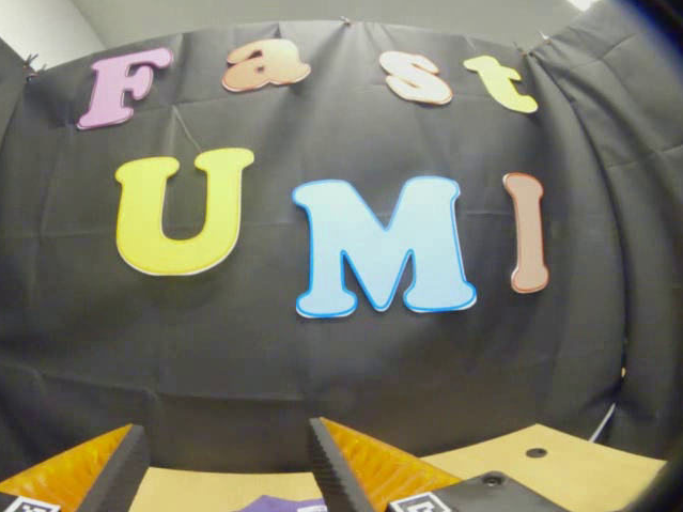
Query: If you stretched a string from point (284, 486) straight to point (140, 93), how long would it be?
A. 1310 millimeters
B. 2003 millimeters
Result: A.
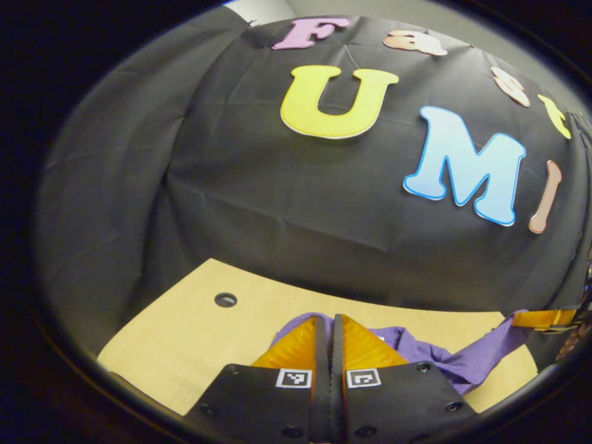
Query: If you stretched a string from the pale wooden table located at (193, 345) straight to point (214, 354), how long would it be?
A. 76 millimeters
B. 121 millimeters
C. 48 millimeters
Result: C.
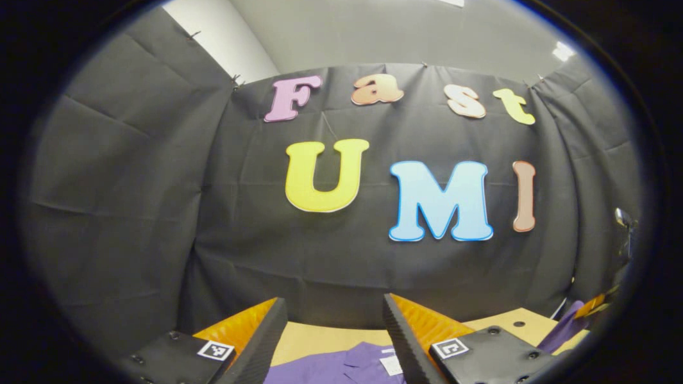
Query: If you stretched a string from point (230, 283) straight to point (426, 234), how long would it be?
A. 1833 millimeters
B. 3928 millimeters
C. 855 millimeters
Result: C.
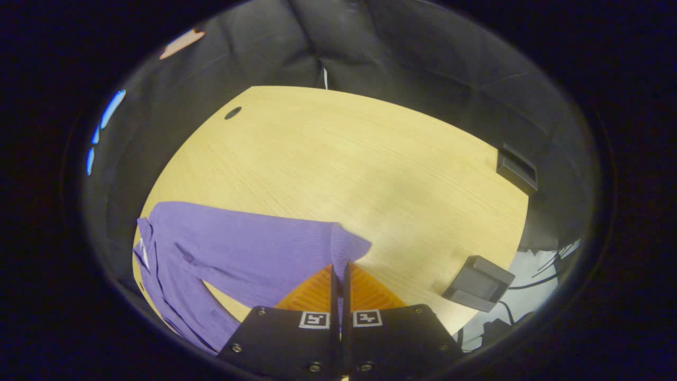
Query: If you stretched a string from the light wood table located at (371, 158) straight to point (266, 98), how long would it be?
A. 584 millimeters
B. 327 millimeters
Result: B.
